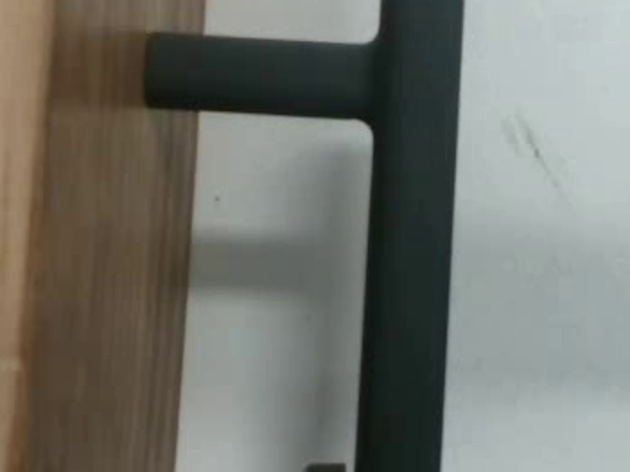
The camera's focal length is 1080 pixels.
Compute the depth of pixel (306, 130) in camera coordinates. 27.5 centimetres
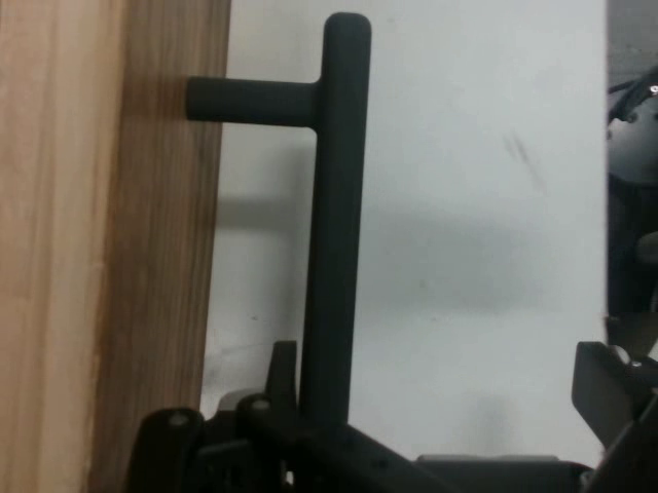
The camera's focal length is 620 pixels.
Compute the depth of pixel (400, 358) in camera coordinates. 26.0 centimetres
